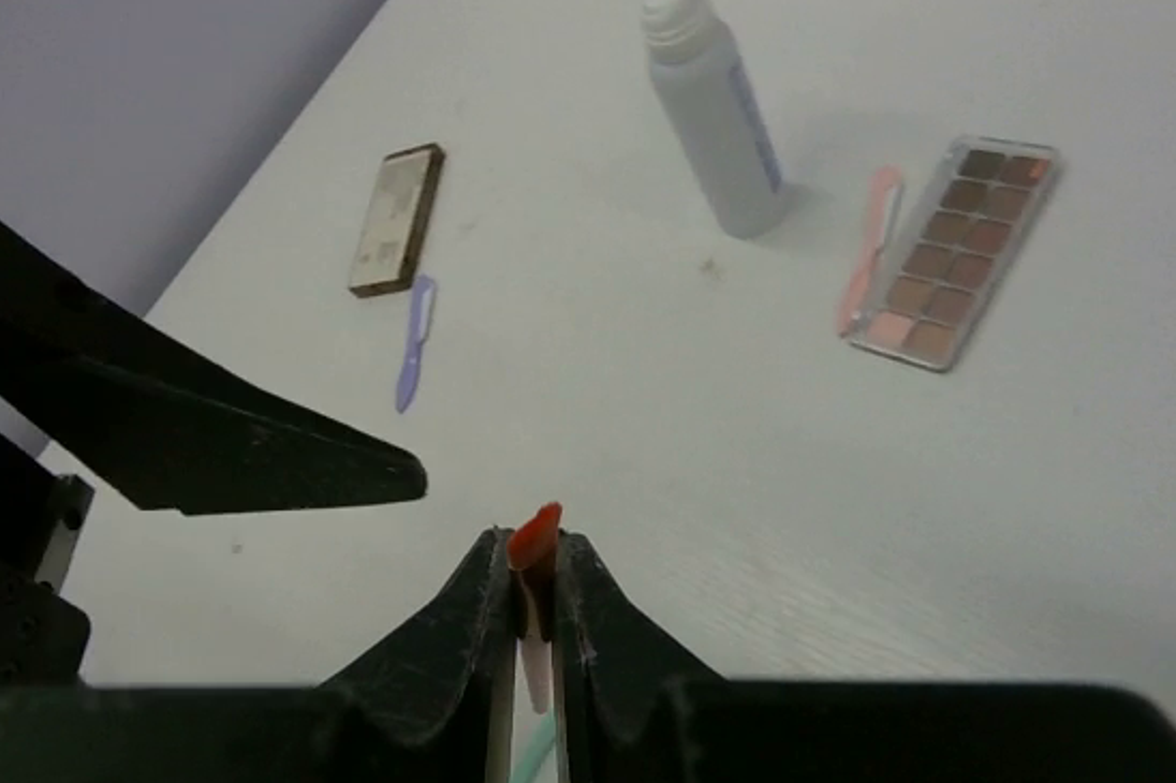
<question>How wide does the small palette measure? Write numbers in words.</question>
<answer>Two inches.</answer>
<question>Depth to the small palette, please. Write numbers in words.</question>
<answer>Sixteen inches.</answer>
